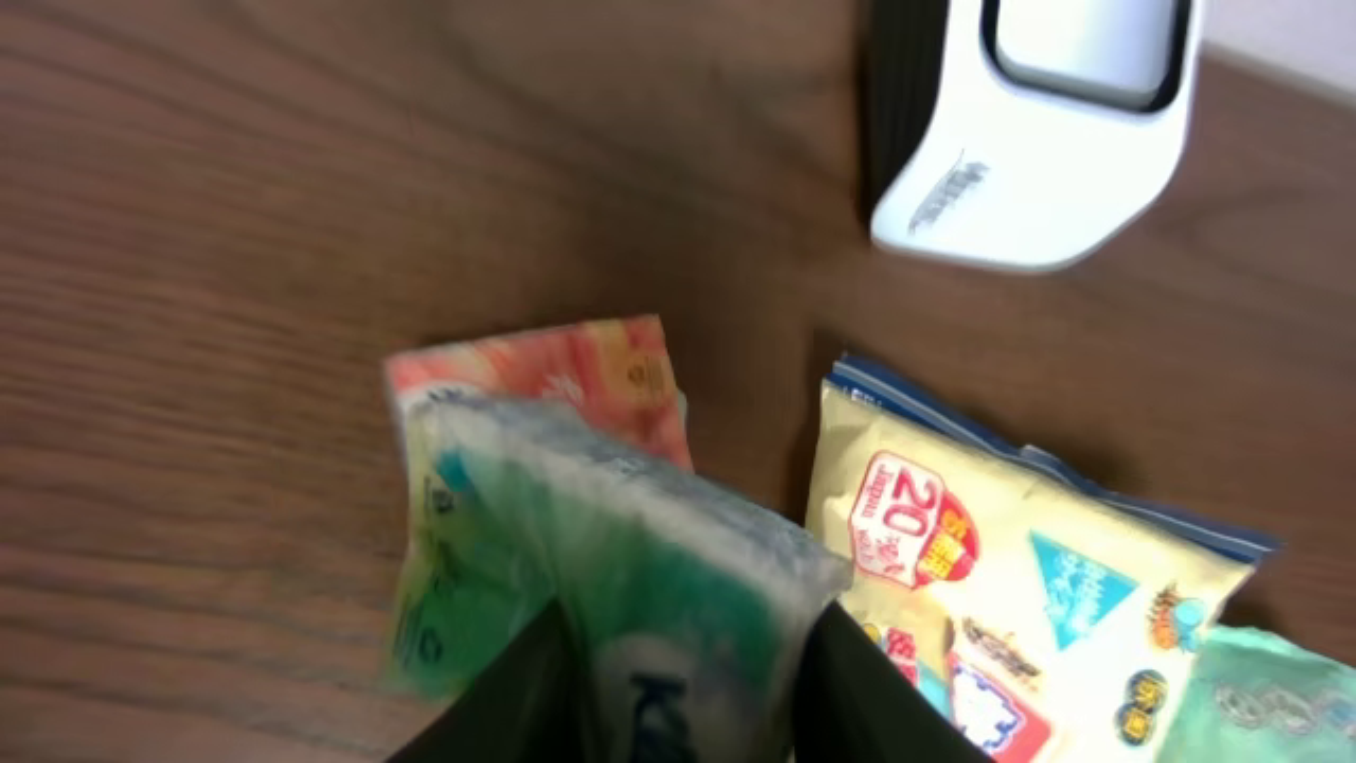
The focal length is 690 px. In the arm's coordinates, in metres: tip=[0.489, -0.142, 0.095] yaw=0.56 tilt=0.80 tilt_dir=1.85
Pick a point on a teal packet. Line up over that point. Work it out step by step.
Teal packet: pixel (1268, 706)
Going straight down, the gripper lands at: (675, 626)
Gap right in the image ≈ 0.199 m
Gap up in the image ≈ -0.024 m
Image right, in the arm's axes = (cos(yaw), sin(yaw)) = (cos(0.56), sin(0.56)) = (0.847, 0.531)
Image up, in the arm's axes = (-sin(yaw), cos(yaw)) = (-0.531, 0.847)
Move = gap right × image right + gap up × image up = 0.199 × (0.847, 0.531) + (-0.024) × (-0.531, 0.847) = (0.181, 0.085) m
Target = tip + move = (0.489, -0.142) + (0.181, 0.085) = (0.670, -0.057) m
Length of the move = √(0.181² + 0.085²) = 0.200 m
Already lined up (within 0.02 m)? 0.200 ≥ 0.02, so no
